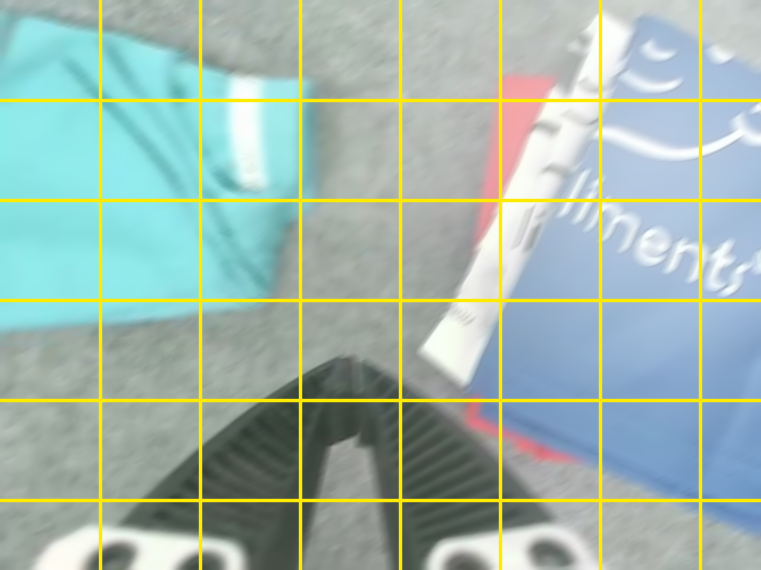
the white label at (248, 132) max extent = 4.5 centimeters.
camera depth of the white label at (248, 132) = 21.2 centimeters.
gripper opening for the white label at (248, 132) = 1.3 centimeters.
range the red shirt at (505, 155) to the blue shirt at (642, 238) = 6.7 centimeters.
